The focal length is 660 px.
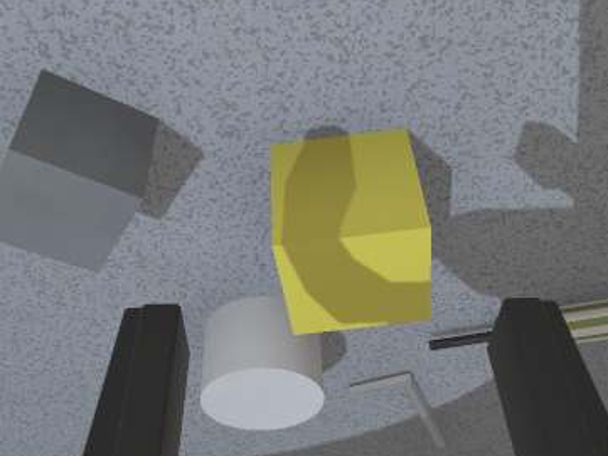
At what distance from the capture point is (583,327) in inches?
11.89

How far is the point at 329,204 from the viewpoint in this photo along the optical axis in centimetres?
21.1

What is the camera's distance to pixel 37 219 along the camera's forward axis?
20.1cm

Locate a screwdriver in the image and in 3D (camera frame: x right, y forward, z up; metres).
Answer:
(590,320), at (0.129, 0.302, -0.042)

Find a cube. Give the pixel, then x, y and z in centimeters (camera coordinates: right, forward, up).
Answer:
(351, 231), at (1.4, 20.2, -0.1)

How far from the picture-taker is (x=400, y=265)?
21.1cm

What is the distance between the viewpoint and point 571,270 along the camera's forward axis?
29.5cm

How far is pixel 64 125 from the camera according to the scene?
7.79 inches

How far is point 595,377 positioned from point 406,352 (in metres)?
0.111

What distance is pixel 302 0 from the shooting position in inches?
7.68

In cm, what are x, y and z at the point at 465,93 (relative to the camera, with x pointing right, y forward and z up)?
(5.5, 22.2, 4.6)

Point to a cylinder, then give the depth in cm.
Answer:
(260, 367), 27.4 cm

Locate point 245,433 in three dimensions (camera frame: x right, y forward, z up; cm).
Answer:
(-3.5, 39.4, -12.1)

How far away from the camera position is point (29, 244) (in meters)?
0.209

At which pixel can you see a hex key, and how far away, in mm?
(413, 394), 358 mm
